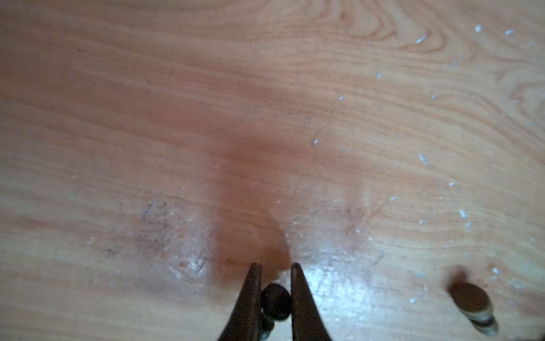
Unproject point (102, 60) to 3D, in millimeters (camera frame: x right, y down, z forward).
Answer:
(-78, -43, 85)

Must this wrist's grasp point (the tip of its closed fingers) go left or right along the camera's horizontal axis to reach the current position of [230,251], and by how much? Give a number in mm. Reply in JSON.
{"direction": "left", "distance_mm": 23}

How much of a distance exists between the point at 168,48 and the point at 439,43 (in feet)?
0.443

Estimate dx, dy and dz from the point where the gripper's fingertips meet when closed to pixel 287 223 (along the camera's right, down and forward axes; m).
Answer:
(0.006, -0.023, 0.003)

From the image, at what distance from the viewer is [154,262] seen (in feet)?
0.305

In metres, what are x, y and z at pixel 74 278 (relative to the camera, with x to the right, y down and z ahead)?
(-0.095, 0.050, 0.090)

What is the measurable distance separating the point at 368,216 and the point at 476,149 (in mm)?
70

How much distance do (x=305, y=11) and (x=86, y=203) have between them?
0.133 metres

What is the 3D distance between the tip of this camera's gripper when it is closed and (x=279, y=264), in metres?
0.005

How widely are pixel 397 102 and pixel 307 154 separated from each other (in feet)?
0.176

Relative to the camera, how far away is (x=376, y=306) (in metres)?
0.106

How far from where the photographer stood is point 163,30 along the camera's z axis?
8.7 centimetres

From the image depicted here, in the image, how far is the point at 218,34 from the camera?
8.9 cm

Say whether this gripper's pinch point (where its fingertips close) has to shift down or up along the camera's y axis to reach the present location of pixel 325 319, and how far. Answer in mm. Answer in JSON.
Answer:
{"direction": "down", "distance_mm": 29}

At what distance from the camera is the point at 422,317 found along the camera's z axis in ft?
0.359

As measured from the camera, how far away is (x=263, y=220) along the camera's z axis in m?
0.097

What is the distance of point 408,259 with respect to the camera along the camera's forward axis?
0.106 m

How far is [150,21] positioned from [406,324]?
0.197 meters

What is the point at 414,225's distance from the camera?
105 millimetres

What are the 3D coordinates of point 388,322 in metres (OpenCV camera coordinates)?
(0.064, 0.084, 0.108)

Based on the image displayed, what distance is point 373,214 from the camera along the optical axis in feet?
0.335

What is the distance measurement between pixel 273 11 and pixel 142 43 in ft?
0.201
